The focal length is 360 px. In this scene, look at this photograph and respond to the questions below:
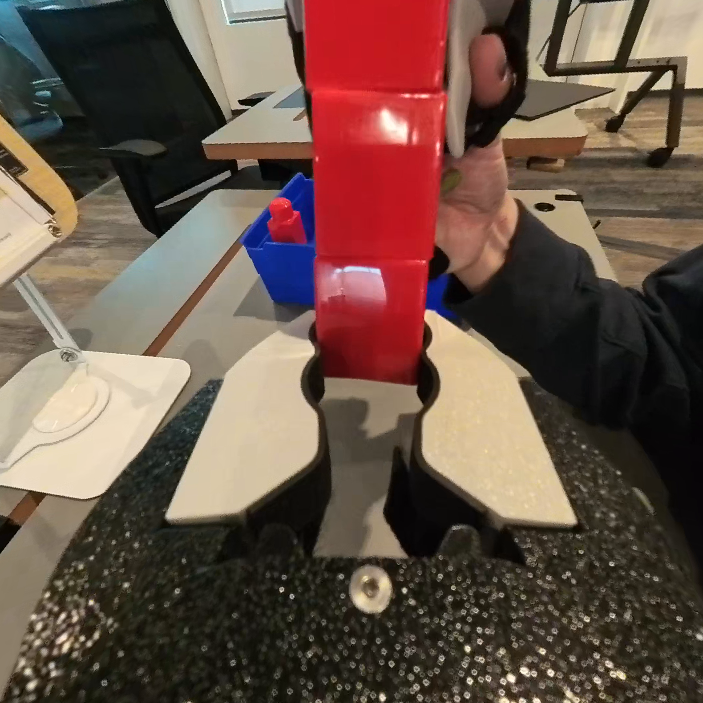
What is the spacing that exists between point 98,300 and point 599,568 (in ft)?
2.194

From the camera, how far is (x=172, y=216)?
123.7 cm

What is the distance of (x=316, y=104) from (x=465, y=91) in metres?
0.071

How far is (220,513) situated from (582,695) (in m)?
0.056

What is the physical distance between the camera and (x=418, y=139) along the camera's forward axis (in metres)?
0.083

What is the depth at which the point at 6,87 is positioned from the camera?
99.15 inches

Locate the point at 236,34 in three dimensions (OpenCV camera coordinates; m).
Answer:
(-1.096, -3.040, 3.369)

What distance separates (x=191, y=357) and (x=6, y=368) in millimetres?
1551

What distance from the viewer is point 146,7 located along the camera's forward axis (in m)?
1.160

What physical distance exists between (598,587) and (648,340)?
0.267m

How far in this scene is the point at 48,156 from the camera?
2.718 metres

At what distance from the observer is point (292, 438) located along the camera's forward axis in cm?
7.8

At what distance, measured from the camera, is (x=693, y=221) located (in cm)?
170.1

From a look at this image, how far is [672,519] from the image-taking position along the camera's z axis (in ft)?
0.902

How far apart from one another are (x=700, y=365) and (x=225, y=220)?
72.9cm

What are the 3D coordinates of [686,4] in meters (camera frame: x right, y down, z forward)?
(2.657, -2.761, 2.629)

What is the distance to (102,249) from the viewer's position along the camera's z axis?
2097 mm

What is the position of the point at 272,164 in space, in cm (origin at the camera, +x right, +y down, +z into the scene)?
(-19.5, -46.6, 88.3)
